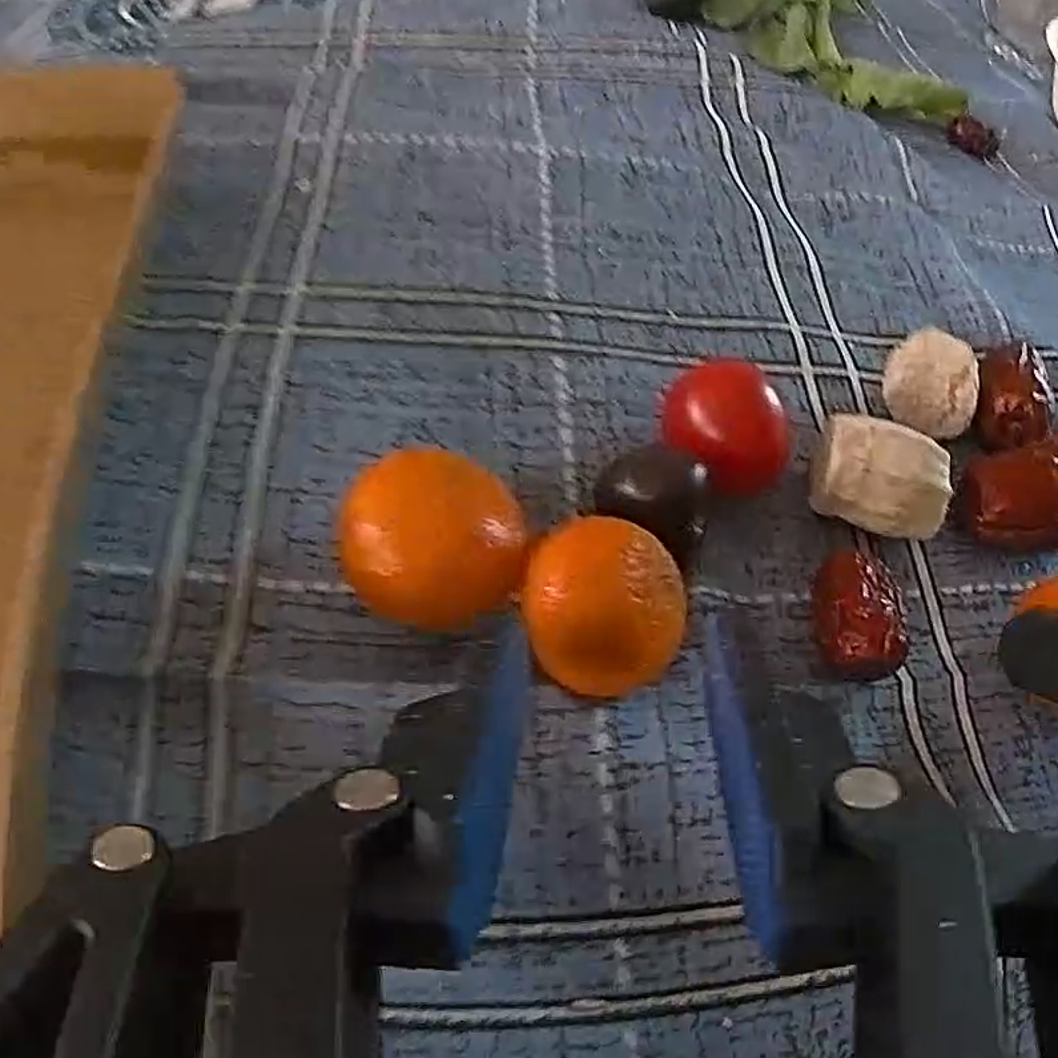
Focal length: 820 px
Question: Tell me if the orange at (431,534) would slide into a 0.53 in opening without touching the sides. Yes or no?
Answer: No.

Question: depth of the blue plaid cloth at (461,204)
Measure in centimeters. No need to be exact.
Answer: It's 24 cm away.

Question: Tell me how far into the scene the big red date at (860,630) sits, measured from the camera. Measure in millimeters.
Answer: That's 155 mm.

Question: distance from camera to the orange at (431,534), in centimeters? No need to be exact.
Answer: It's about 13 cm away.

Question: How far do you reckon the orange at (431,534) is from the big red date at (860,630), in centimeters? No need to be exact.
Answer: Approximately 9 cm.

